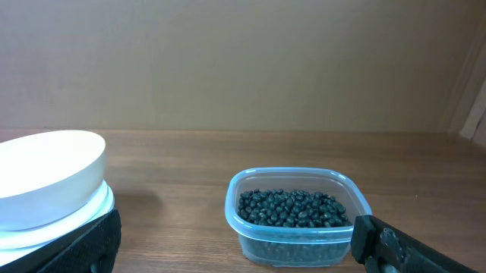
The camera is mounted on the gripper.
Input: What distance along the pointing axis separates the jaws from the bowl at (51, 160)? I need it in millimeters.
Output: 258 mm
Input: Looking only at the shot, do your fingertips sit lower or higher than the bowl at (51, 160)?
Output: lower
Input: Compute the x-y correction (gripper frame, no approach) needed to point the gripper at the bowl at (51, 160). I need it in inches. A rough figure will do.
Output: left 12 in; down 5 in
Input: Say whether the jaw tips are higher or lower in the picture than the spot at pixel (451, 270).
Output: higher
